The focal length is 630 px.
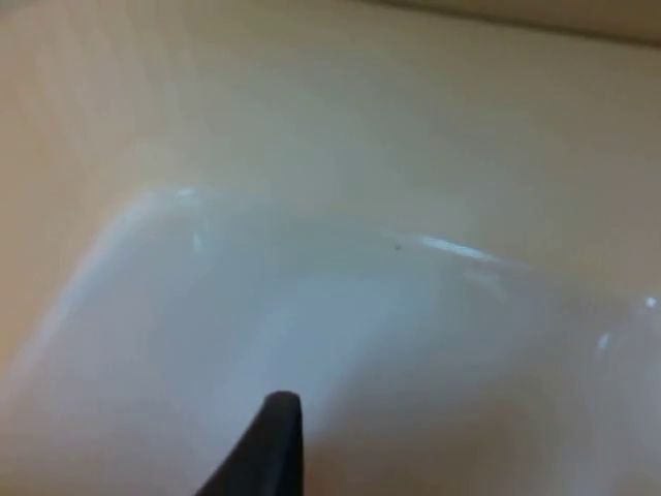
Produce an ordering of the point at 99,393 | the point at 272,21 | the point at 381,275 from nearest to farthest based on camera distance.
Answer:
the point at 272,21
the point at 99,393
the point at 381,275

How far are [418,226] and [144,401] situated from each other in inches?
5.82

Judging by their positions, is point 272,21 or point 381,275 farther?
point 381,275

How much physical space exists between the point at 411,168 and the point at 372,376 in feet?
0.30

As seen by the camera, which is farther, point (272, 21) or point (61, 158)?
point (61, 158)

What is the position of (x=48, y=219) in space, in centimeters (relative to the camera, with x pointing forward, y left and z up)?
(28.7, 12.7, 2.1)

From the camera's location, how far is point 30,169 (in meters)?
0.27

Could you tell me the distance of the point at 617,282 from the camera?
0.28 meters

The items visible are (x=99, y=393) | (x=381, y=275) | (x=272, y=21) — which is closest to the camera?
(x=272, y=21)

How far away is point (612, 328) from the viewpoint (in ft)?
0.93

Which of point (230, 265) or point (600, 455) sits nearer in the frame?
point (600, 455)

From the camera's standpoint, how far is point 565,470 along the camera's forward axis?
0.25m

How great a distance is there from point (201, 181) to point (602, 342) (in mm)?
208

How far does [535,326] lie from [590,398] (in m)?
0.04

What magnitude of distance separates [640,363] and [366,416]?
122 mm

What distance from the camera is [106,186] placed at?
314 mm

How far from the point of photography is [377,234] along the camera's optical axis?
314mm

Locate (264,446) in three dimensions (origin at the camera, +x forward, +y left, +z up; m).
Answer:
(0.091, 0.009, -0.026)

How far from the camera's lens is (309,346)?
0.28 m

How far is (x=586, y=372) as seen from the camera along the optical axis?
27.2cm

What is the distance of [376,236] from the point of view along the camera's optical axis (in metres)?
0.31

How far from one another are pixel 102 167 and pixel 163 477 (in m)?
0.15

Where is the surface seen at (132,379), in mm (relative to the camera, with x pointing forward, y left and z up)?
(272, 84, -49)
